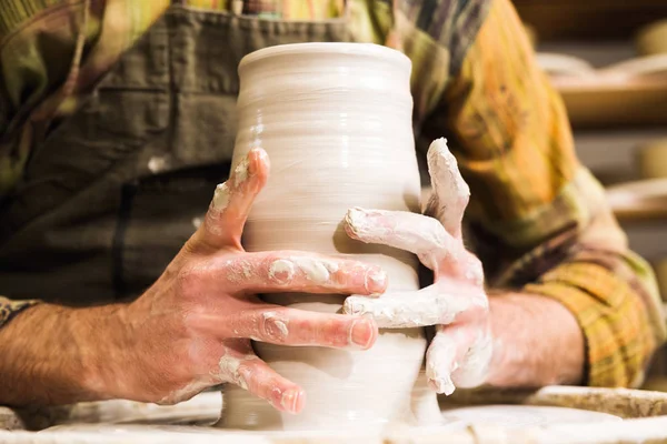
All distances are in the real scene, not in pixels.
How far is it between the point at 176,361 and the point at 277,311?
100 mm

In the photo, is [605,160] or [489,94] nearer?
[489,94]

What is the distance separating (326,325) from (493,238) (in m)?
0.74

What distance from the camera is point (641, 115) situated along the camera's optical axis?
229cm

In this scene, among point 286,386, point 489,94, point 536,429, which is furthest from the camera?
point 489,94

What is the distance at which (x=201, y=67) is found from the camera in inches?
34.4

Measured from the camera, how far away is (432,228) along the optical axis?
543 millimetres

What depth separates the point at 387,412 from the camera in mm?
536

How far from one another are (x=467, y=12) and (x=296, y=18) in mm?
270

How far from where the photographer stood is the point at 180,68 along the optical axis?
0.86 metres

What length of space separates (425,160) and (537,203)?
7.3 inches

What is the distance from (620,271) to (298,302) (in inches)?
26.4

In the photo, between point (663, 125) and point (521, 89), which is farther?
point (663, 125)

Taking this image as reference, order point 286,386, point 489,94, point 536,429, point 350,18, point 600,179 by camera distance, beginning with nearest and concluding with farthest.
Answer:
point 536,429, point 286,386, point 350,18, point 489,94, point 600,179

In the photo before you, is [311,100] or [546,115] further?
[546,115]

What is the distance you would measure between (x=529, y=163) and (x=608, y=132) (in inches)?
58.6

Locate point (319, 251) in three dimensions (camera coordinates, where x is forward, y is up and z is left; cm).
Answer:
(54, -2, 1)

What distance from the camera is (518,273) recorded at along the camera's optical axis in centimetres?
115

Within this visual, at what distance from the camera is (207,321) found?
52 centimetres

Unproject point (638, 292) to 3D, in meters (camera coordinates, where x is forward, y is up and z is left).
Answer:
(1.05, -0.10, -0.43)

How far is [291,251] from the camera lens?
0.50 m

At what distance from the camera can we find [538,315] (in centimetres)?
89

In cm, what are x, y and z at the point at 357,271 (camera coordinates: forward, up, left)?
(50, -3, -2)
